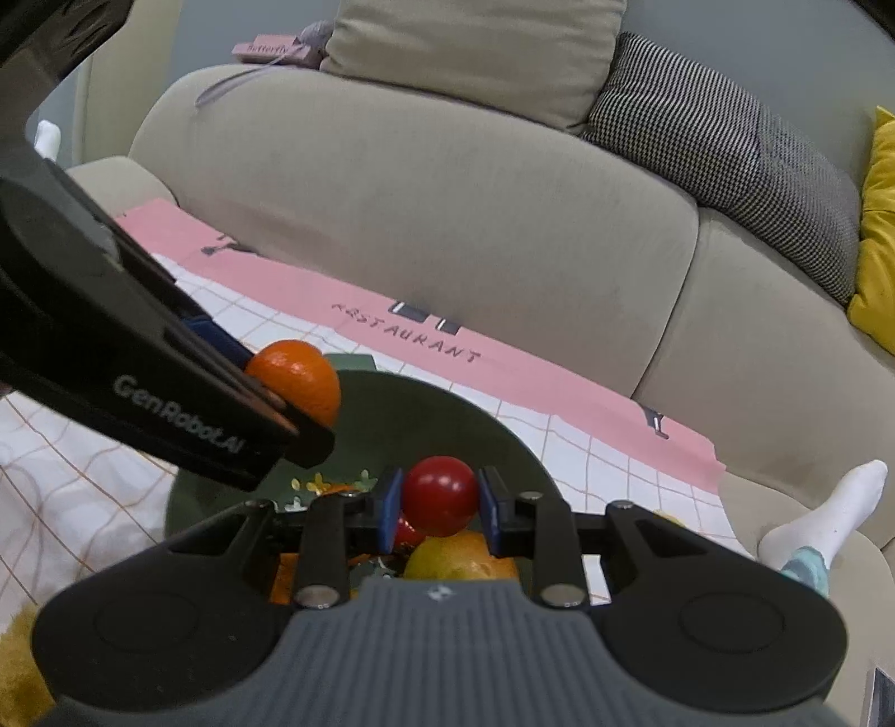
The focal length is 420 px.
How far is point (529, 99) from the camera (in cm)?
46.0
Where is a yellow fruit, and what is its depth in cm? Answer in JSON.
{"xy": [461, 556], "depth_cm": 19.7}
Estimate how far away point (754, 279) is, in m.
0.417
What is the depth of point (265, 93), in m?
0.491
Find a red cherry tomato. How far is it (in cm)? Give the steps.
Pixel: (439, 493)
Edge pixels: (440, 456), (440, 537)
Size in the image = 537 − 456 = 81 px
True size ≈ 2.7 cm
Depth = focal length × true size ÷ size in the image = 420 × 2.7 ÷ 81 = 14.0 cm
